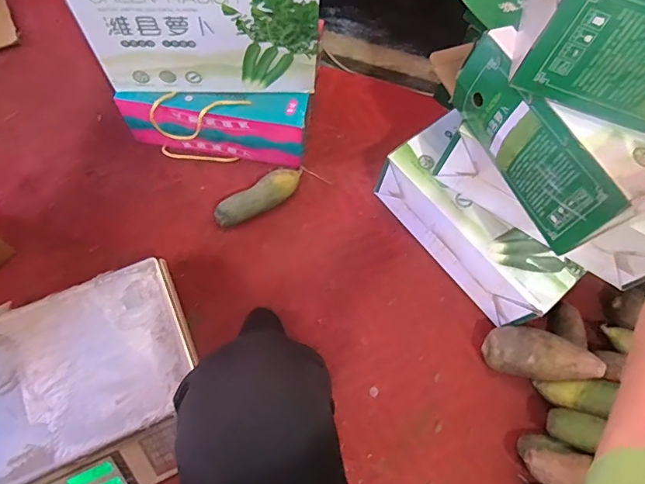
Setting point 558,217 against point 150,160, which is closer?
point 558,217

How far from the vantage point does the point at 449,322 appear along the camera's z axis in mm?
836

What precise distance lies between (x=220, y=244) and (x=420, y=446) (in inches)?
19.05

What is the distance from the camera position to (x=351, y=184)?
0.919m

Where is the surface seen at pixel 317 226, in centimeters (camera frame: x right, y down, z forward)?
(-1.0, -3.3, 89.0)

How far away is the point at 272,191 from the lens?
2.796 feet

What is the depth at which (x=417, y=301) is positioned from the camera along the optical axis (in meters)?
0.847

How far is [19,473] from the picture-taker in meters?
0.624

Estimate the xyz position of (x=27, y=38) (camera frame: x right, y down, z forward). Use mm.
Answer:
(-661, -459, 1014)

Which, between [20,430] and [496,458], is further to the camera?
[496,458]

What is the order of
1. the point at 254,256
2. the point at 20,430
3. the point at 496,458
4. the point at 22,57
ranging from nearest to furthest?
the point at 20,430, the point at 496,458, the point at 254,256, the point at 22,57

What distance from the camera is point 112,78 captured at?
0.764 meters

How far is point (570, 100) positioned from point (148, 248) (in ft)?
2.308

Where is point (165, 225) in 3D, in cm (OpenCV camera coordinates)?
(-29.2, -3.4, 86.5)

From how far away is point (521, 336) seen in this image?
0.751 m

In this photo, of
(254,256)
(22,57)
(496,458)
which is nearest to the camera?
(496,458)

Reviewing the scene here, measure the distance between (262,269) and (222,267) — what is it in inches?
2.88

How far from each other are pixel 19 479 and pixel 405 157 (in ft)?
2.362

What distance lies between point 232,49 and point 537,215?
51.9 centimetres

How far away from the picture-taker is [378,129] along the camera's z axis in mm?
972

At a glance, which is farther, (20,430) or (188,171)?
(188,171)

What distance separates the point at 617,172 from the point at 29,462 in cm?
79.2

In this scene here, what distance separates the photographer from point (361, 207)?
35.56 inches
